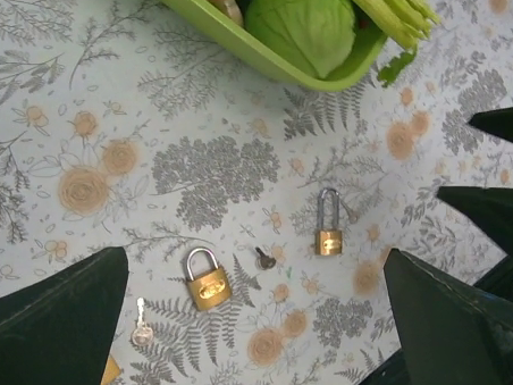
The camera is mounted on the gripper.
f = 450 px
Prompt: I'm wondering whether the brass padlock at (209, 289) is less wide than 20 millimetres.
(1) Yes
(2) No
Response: 2

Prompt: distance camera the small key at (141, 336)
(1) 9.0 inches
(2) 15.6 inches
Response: 2

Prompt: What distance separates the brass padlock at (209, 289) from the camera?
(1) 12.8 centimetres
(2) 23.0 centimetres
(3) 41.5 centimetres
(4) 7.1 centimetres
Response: 3

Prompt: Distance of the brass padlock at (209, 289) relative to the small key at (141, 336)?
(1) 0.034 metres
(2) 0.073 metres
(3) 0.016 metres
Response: 2

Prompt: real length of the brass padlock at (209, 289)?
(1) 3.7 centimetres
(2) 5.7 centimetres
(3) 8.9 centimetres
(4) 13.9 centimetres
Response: 2

